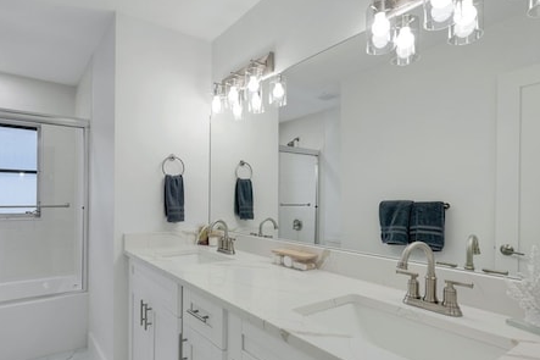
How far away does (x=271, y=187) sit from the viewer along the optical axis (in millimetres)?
2038

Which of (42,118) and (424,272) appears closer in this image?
(424,272)

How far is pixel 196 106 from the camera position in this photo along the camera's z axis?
7.86 feet

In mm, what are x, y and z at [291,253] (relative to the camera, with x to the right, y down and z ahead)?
(99, 370, 1610)

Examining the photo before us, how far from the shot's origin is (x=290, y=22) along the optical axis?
1.89 meters

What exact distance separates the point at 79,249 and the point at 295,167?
6.94 feet

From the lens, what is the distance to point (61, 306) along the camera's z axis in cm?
232

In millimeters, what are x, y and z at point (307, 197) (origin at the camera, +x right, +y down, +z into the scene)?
(191, 97, 1772)

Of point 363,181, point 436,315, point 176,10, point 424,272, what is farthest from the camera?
point 176,10

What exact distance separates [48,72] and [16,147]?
82 cm

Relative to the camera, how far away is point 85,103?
2.91 m

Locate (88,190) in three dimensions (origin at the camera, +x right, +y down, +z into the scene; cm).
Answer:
(-158, 9, 257)

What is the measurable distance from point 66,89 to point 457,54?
370 centimetres

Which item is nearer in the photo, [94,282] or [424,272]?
[424,272]

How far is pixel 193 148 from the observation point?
7.71 ft

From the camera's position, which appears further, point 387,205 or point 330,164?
point 330,164

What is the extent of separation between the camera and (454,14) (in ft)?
4.01

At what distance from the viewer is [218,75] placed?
7.94 ft

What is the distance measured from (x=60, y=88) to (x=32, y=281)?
209 centimetres

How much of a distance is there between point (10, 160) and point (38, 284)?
1289 mm

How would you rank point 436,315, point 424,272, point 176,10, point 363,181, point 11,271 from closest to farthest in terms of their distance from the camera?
point 436,315, point 424,272, point 363,181, point 176,10, point 11,271

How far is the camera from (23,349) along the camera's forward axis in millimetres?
2129

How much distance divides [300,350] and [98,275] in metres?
2.05
